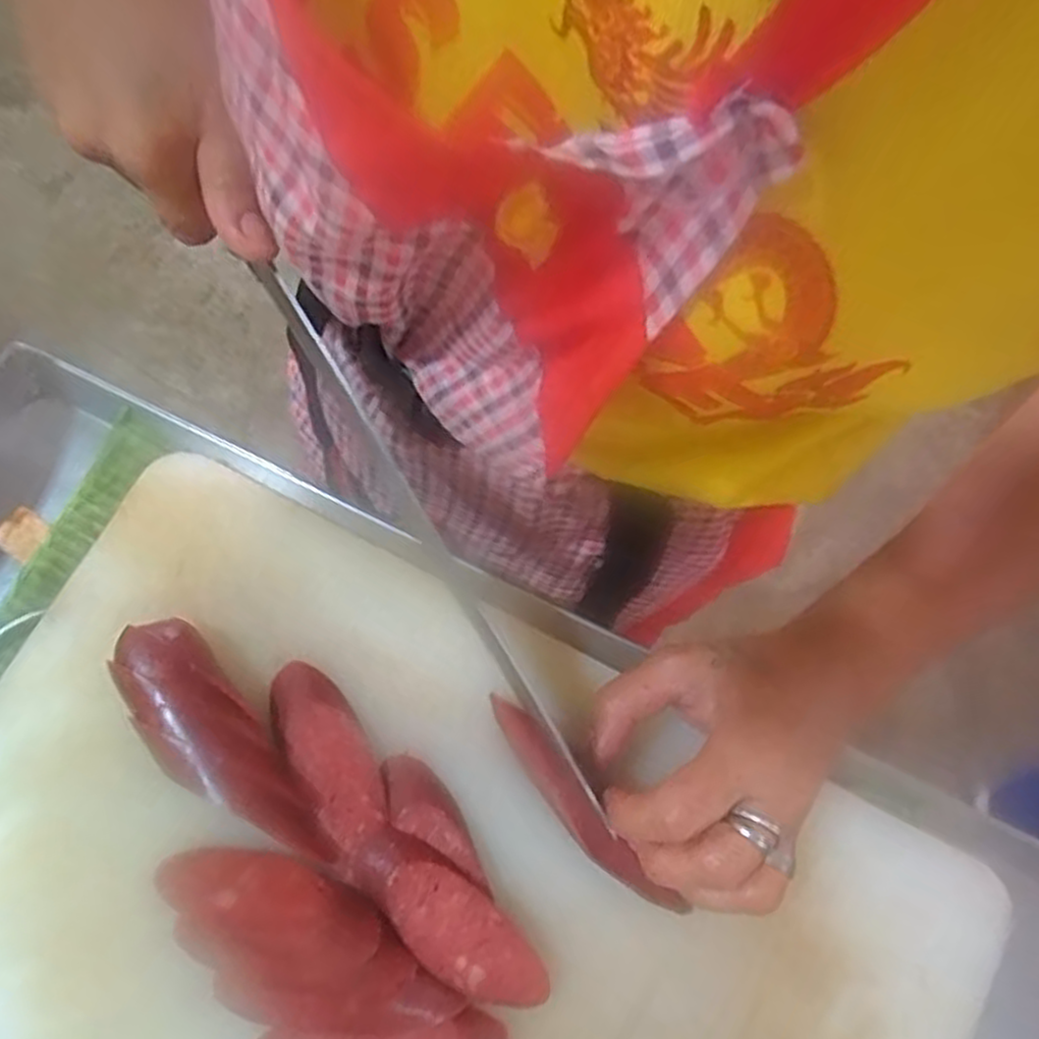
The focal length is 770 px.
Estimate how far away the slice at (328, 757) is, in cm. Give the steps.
Endpoints: (285, 665), (371, 837)
Physical size ≈ 8.4 cm
Apparent size = √((371 − 285)² + (837 − 665)²) = 192 px
Distance = focal length × physical size ÷ apparent size = 770 × 8.4 ÷ 192 = 33.7 cm
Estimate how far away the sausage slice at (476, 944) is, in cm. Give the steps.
Endpoints: (396, 866), (537, 1005)
Physical size ≈ 8.1 cm
Apparent size = √((537 − 396)² + (1005 − 866)²) = 198 px
Distance = focal length × physical size ÷ apparent size = 770 × 8.1 ÷ 198 = 31.5 cm
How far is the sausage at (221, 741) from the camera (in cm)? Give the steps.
Endpoints: (153, 622), (326, 864)
Physical size ≈ 12.4 cm
Apparent size = √((326 − 153)² + (864 − 622)²) = 297 px
Distance = focal length × physical size ÷ apparent size = 770 × 12.4 ÷ 297 = 32.1 cm
